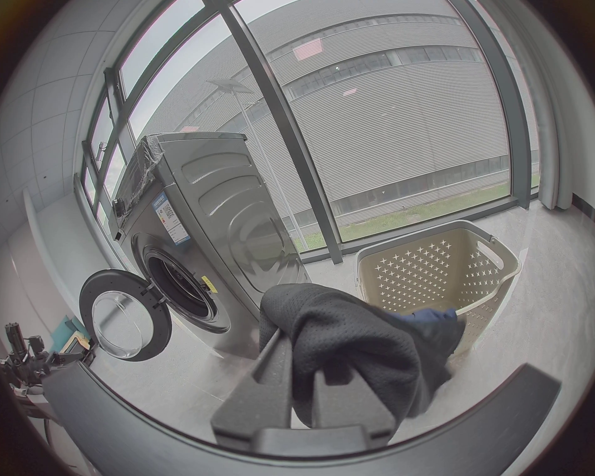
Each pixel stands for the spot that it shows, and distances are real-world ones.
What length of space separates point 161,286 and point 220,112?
1.001m

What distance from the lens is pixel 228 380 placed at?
0.554 metres

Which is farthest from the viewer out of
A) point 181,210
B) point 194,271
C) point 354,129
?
point 354,129

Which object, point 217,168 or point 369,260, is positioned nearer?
point 217,168

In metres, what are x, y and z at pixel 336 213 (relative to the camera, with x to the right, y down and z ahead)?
(0.254, -0.158, 1.028)

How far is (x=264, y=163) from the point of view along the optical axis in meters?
0.908

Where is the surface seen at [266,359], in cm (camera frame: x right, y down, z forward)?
(-1.4, 5.5, 6.2)

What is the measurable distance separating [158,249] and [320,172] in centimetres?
87.0

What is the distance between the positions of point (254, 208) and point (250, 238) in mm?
106

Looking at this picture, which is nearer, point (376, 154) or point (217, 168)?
point (217, 168)

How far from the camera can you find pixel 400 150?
734mm

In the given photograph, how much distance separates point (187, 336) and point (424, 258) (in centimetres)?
141.6

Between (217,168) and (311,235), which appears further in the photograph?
(311,235)

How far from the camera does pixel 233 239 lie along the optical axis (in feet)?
1.289

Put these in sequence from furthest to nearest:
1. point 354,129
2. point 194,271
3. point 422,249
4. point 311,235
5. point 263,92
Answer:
point 311,235
point 354,129
point 263,92
point 422,249
point 194,271

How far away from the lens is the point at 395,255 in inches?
17.20

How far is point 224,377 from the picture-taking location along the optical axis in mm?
569

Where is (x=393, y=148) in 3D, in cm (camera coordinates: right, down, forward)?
(52.4, -49.0, 73.9)

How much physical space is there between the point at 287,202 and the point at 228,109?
0.690 metres

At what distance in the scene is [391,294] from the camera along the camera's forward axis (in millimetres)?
505

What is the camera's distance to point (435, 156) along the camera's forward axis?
687 millimetres

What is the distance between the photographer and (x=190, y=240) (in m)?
0.297

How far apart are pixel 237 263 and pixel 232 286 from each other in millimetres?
58
